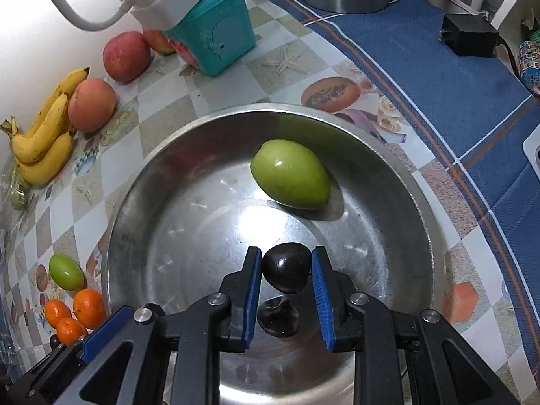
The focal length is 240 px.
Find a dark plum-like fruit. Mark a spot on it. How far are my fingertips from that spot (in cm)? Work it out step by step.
Where the fingertips would meet: at (285, 258), depth ≈ 12.9 cm
Dark plum-like fruit: at (286, 267), depth ≈ 11.6 cm
Forward = object depth - fingertip depth = 11.6 - 12.9 = -1.3 cm
Right of the fingertips ≈ 0.0 cm
Down from the fingertips ≈ 0.1 cm
Straight-line distance = √(forward² + right² + down²) = √((-1.3)² + 0.0² + 0.1²) = 1.3 cm
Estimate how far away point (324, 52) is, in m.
0.21
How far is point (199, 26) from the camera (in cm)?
16.5
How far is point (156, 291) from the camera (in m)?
0.16
